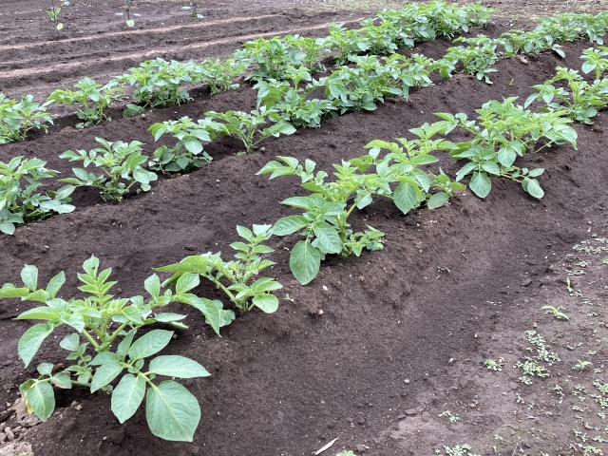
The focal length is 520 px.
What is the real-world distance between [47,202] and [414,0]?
34.6 feet

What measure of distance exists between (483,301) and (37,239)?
2735mm

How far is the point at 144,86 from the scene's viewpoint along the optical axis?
4.64m

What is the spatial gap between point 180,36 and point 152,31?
51 cm

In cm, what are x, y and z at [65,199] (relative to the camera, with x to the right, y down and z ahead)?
(-167, -20, 361)

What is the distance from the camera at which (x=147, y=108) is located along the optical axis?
4.97 metres

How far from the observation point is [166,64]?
4.64m

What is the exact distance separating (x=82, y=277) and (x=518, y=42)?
594 centimetres

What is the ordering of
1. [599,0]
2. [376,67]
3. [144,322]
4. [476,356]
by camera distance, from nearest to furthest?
[144,322], [476,356], [376,67], [599,0]

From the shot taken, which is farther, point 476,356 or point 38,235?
point 38,235

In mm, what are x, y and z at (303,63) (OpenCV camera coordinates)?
(-5, -1800, 5633)

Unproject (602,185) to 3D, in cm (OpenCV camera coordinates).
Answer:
(233, -33, 403)

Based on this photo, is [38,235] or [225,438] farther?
[38,235]

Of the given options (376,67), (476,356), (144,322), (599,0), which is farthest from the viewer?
(599,0)

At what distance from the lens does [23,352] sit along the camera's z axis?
1777mm

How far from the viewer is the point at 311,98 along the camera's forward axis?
17.1 feet

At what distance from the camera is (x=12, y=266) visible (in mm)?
3094

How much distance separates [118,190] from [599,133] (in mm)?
3983

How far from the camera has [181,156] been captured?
395cm

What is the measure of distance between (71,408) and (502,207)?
286cm

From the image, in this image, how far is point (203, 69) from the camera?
15.8ft

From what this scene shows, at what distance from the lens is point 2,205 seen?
3082 mm

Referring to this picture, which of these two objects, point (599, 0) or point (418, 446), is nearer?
point (418, 446)
